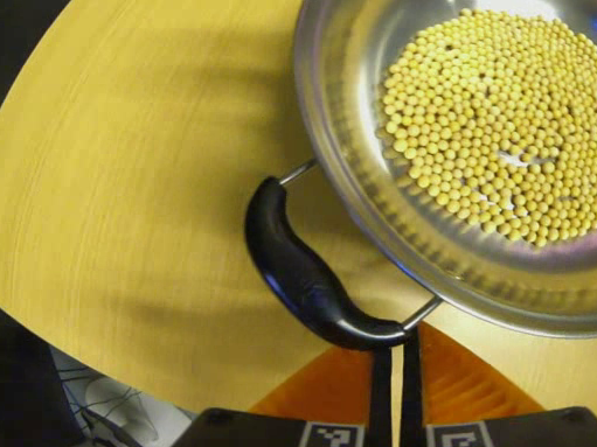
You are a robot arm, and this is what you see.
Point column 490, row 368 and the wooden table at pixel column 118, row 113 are 24.6 centimeters apart.
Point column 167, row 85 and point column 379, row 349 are 20.5 centimeters apart.
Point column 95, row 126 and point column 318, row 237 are 16.6 centimeters apart.
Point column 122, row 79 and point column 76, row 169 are 7.4 centimeters apart.
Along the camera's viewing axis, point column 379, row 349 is 11.9 centimeters out.
